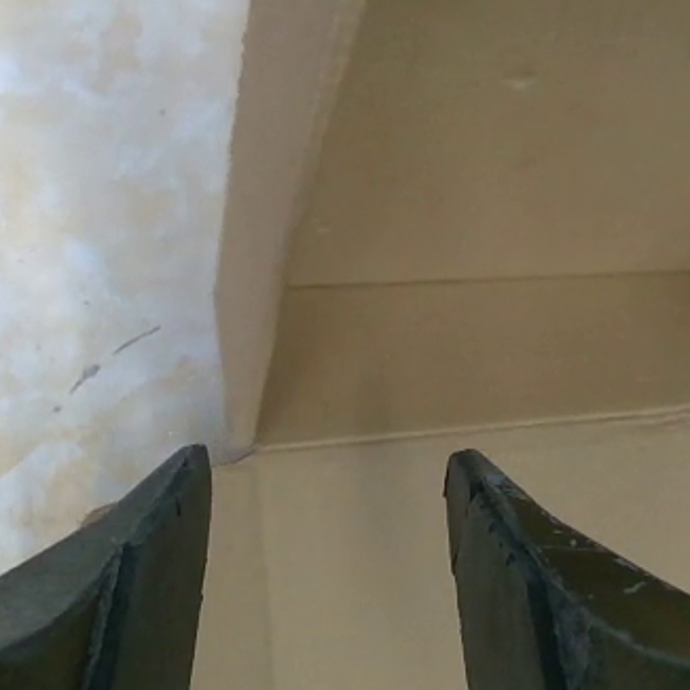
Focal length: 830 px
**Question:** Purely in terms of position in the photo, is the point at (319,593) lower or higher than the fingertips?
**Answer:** The point at (319,593) is lower in the photo.

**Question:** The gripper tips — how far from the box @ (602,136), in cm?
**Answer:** That's about 16 cm.

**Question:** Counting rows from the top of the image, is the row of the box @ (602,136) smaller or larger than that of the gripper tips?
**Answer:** The row number is smaller for the box @ (602,136).

